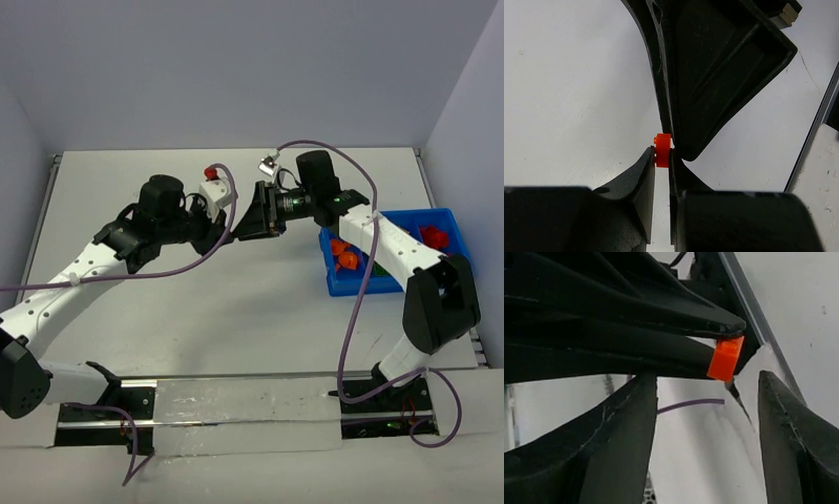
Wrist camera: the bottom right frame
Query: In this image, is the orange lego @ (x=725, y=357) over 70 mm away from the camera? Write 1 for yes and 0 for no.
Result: 1
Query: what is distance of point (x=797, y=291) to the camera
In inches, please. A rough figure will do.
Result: ~18 in
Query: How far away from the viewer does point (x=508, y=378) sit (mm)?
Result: ~148 mm
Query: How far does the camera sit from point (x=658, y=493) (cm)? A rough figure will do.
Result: ~91 cm
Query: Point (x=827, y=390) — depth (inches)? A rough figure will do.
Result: ~17 in
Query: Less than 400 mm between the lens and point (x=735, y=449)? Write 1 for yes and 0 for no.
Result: 0
